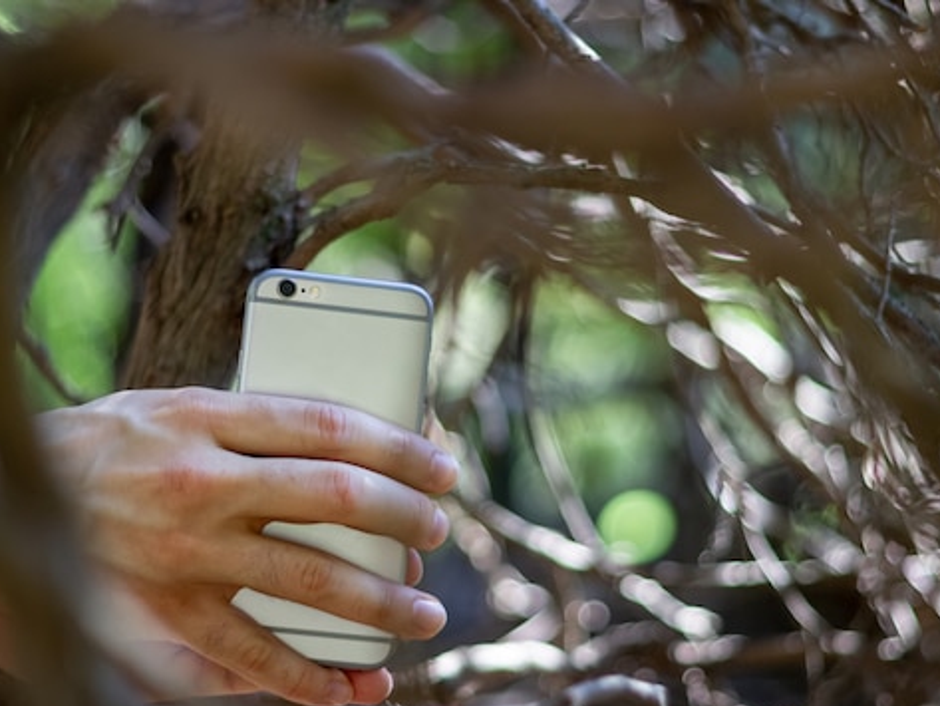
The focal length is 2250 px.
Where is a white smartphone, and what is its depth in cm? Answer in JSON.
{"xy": [352, 374], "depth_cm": 79.6}
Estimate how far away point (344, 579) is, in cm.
74.8
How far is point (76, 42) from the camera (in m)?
0.462
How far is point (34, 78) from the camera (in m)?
0.463
